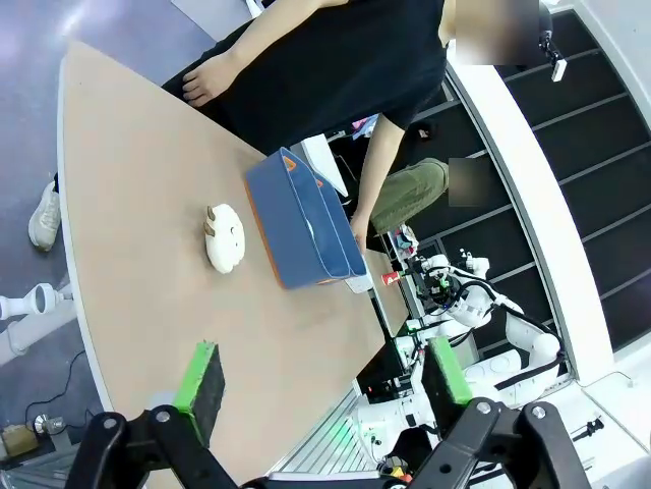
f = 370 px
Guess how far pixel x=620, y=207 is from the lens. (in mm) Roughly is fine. 3833 mm.
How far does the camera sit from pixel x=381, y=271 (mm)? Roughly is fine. 2779 mm.
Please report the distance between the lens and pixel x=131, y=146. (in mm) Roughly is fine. 418 mm.
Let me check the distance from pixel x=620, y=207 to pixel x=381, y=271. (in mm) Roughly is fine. 3803 mm.
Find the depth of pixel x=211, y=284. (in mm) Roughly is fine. 481 mm.
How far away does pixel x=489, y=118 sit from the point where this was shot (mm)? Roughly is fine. 4412 mm.
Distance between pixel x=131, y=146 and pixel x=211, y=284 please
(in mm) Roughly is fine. 213 mm.
